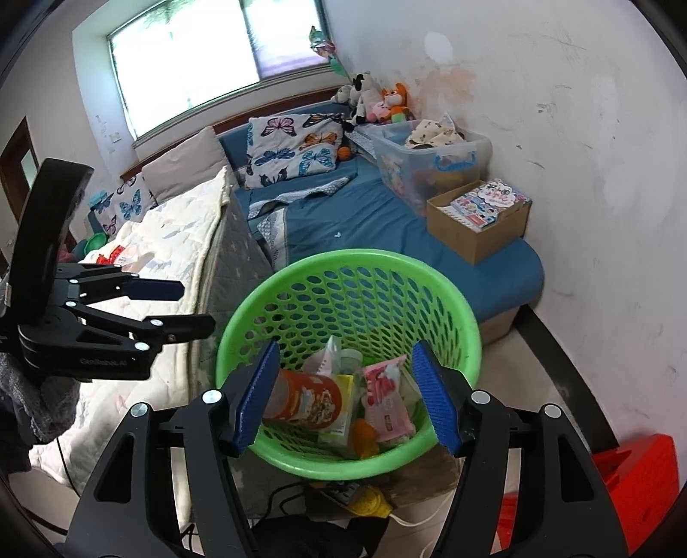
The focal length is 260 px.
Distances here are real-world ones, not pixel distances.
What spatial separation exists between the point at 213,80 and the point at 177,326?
2.596 m

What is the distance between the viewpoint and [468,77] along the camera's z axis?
2.072 ft

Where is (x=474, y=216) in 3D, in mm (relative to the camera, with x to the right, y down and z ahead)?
(362, -169, 673)

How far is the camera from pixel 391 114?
1.143 m

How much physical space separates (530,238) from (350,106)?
1361 mm

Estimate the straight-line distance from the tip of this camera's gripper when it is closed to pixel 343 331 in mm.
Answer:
299

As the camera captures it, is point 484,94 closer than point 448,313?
No

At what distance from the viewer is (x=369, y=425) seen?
310mm

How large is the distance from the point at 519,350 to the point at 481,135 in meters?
0.769

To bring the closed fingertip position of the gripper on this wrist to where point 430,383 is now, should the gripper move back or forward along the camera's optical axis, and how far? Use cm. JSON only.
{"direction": "back", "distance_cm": 3.6}

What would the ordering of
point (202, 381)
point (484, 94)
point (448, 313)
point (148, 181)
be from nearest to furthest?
1. point (202, 381)
2. point (448, 313)
3. point (484, 94)
4. point (148, 181)

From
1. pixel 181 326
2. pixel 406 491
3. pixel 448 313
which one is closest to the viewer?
pixel 181 326

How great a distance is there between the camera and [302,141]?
4.583 ft

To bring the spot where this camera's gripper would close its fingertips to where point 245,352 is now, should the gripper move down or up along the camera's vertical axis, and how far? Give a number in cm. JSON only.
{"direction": "down", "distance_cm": 5.3}

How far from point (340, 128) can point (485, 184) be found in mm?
1036

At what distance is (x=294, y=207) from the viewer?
1076mm

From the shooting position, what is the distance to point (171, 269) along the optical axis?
0.347 meters

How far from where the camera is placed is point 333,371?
0.356 metres

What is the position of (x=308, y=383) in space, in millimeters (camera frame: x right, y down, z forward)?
(-41, 117, 271)

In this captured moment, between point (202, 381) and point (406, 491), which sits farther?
point (406, 491)

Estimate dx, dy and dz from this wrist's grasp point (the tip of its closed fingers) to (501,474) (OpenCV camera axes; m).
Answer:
(0.037, 0.012, -0.087)

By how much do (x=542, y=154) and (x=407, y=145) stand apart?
442 mm

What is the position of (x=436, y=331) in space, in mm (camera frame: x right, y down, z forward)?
(111, 67, 307)

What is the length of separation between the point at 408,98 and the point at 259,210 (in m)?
0.920

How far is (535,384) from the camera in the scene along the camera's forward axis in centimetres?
67.4

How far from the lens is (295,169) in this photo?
4.486ft

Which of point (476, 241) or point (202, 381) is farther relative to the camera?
point (476, 241)
